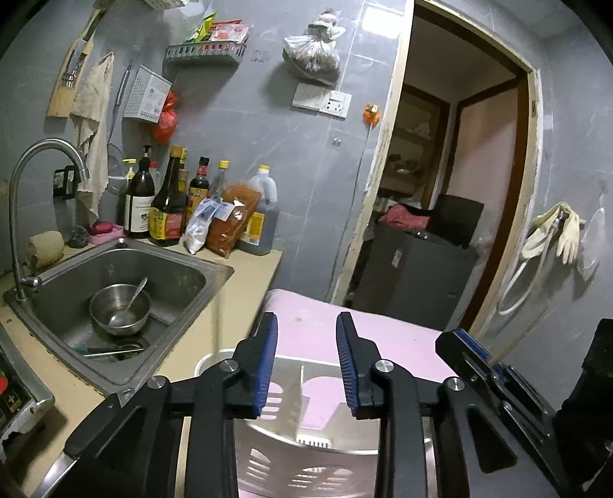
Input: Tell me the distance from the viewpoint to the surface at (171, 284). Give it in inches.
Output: 21.0in.
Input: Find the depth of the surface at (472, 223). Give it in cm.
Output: 117.0cm.
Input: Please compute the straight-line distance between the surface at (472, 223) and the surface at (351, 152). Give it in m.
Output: 0.952m.
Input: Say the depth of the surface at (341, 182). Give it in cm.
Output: 73.0cm.
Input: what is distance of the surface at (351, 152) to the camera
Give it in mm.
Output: 704mm.
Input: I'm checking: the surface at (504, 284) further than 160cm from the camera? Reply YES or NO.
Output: NO.
